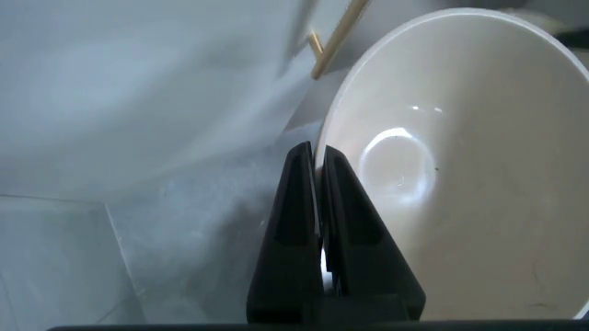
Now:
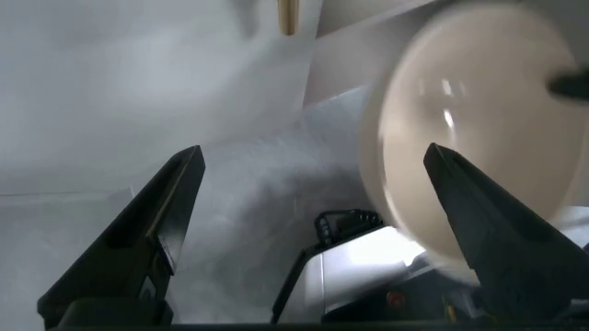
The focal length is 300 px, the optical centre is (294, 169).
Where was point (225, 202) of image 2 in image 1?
[202, 219]
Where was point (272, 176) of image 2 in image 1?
[246, 195]
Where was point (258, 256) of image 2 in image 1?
[230, 269]
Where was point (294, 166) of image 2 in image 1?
[266, 187]
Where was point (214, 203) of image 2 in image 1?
[191, 220]
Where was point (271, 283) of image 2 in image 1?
[241, 295]
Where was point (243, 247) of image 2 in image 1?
[217, 262]
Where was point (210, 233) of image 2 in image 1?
[185, 248]
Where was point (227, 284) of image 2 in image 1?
[200, 298]
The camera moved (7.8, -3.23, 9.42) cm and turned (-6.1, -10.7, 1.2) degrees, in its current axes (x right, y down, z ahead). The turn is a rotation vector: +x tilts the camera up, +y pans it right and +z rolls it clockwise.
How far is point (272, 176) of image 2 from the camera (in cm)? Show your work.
In image 1: (246, 195)
Lens distortion: small
With the camera's turn undone = (246, 195) rotated by (6.1, 10.7, -1.2) degrees = (303, 163)
Shift in x = 303 - 272 = 31 px
Pixels from centre = 303 - 294 = 9 px
Depth = (focal length · move right - pixels from centre · move ahead) / shift = (300 · 7.8 - 9 · 9.42) / 31 = (2340 - 84.78) / 31 = 2255.22 / 31 = 72.7 cm
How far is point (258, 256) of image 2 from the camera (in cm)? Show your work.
In image 1: (230, 269)
Lens distortion: small
With the camera's turn undone = (230, 269) rotated by (6.1, 10.7, -1.2) degrees = (290, 234)
Shift in x = 290 - 258 = 32 px
Pixels from centre = 290 - 294 = -4 px
Depth = (focal length · move right - pixels from centre · move ahead) / shift = (300 · 7.8 - (-4) · 9.42) / 32 = (2340 - (-37.68)) / 32 = 2377.68 / 32 = 74.3 cm
